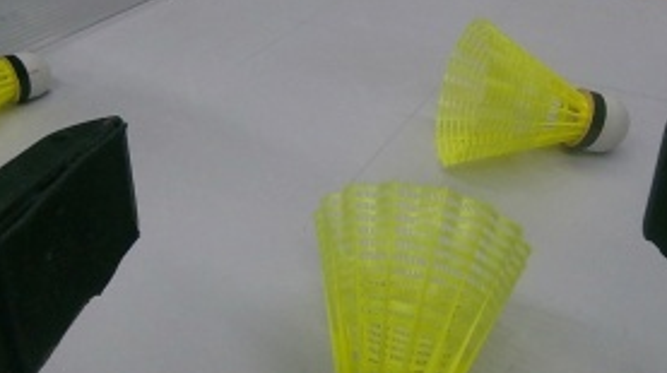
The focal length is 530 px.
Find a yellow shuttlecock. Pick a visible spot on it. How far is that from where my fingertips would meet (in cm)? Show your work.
Where the fingertips would meet: at (387, 150), depth: about 11.2 cm
Yellow shuttlecock: at (422, 251), depth: about 13.2 cm
Ahead = object depth - fingertip depth = 13.2 - 11.2 = 2.0 cm
Right of the fingertips: about 1.1 cm
Down from the fingertips: about 2.7 cm
Straight-line distance = sqrt(ahead^2 + right^2 + down^2) = sqrt(2.0^2 + 1.1^2 + 2.7^2) = 3.5 cm
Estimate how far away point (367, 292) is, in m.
0.13
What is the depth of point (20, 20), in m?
0.34
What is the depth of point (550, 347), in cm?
16.1
